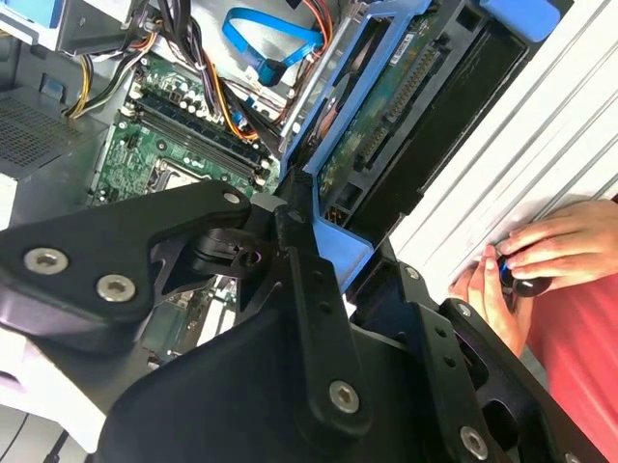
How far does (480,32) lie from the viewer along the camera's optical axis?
10.4cm

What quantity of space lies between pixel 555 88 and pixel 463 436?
1.442 ft

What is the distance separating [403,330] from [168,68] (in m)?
0.372

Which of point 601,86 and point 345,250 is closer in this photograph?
point 345,250

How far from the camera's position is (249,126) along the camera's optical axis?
37.1 centimetres

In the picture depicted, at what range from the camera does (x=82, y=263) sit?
7.2cm

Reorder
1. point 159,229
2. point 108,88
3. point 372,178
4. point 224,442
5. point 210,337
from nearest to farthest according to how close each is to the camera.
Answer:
point 224,442, point 159,229, point 372,178, point 108,88, point 210,337

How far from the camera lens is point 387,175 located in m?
0.124

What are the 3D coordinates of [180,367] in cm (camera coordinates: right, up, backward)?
(-2.3, -2.5, -6.8)

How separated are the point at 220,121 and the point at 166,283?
0.317 m

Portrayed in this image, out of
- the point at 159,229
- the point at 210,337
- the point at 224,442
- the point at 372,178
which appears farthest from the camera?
the point at 210,337

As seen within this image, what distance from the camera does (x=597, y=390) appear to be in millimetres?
544

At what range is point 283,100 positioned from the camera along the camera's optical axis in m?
0.347

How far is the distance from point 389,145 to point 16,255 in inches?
3.98

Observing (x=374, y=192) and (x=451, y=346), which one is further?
(x=374, y=192)

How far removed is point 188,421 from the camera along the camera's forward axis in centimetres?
6.0

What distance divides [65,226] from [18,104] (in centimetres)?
38.5

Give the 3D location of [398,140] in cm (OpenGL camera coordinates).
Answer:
(2.9, 2.8, -12.2)

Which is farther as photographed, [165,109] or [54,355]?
[165,109]

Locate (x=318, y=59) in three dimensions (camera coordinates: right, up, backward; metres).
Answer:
(0.008, 0.137, -0.307)

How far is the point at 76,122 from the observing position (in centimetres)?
39.2

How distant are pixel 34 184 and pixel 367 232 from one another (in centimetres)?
30.8

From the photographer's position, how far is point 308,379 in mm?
67
